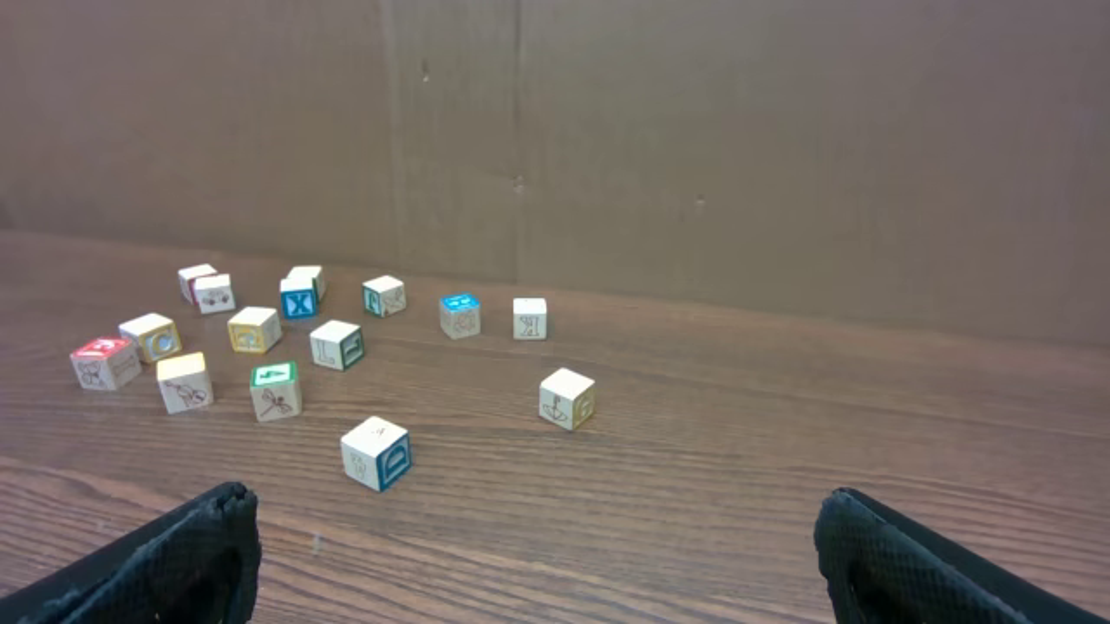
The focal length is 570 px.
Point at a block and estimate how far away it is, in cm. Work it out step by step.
Pixel: (375, 448)
Edges: (343, 435), (406, 468)
Apparent span = sqrt((406 - 343)**2 + (468 - 435)**2) = 71 px
Physical span ~ 4.4 cm
Depth = focal length * physical span / apparent span = 570 * 4.4 / 71 = 35.3 cm
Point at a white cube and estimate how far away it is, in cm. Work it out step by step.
Pixel: (568, 392)
Edges: (541, 385), (593, 412)
Apparent span = sqrt((593 - 541)**2 + (412 - 385)**2) = 59 px
Physical span ~ 4.5 cm
Depth = focal length * physical span / apparent span = 570 * 4.5 / 59 = 43.5 cm
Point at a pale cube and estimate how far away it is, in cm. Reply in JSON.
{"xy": [148, 330], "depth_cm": 46.6}
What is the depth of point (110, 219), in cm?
76.6
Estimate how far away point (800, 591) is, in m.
0.292
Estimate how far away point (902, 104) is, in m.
0.506
